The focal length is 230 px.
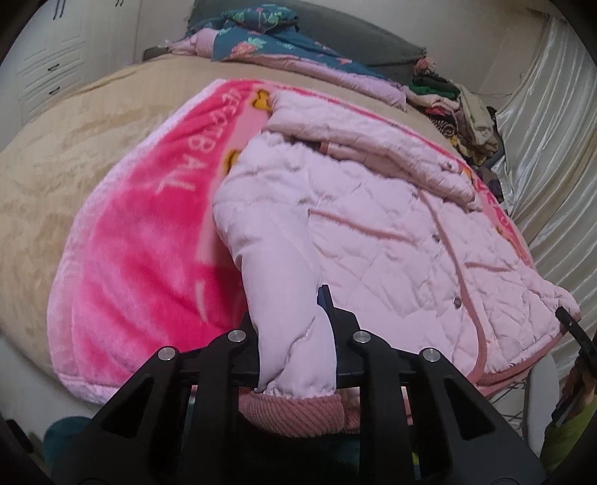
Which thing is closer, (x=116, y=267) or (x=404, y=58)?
(x=116, y=267)

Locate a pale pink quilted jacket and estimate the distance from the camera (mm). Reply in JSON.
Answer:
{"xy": [373, 224], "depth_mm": 252}

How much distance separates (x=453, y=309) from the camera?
21.4cm

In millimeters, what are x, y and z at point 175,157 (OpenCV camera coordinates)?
(-171, -113, 275)

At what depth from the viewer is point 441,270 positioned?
0.239 meters

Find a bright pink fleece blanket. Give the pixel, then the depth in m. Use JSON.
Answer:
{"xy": [141, 241], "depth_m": 0.186}

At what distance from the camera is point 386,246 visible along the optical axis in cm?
23.0

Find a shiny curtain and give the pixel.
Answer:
[552,131]

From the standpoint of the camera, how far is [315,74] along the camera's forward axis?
1.036 metres

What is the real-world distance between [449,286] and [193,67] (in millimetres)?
1213

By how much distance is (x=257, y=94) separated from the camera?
0.525m

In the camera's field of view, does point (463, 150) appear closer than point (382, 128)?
No

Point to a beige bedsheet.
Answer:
(74, 148)

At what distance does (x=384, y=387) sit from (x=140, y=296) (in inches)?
7.30

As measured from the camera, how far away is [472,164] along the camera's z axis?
5.010 ft

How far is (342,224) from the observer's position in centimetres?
23.7

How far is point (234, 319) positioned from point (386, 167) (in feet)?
1.078

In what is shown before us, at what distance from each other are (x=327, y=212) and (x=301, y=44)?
1432 millimetres

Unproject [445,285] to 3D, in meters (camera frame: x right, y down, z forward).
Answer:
(0.174, 0.056, 0.227)

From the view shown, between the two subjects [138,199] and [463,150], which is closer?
[138,199]

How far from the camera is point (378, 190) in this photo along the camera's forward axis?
12.20 inches
